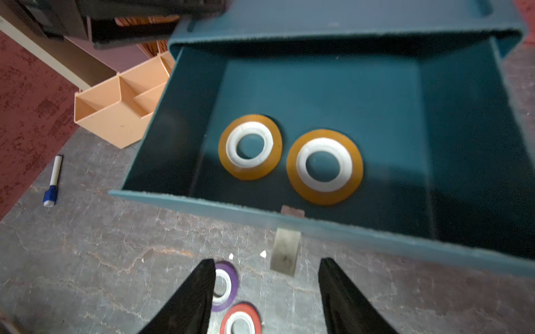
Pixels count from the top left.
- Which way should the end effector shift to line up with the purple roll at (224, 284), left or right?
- left
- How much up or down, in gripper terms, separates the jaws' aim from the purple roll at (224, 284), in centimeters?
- 17.3 cm down
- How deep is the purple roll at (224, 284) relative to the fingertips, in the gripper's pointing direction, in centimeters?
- 10.2 cm
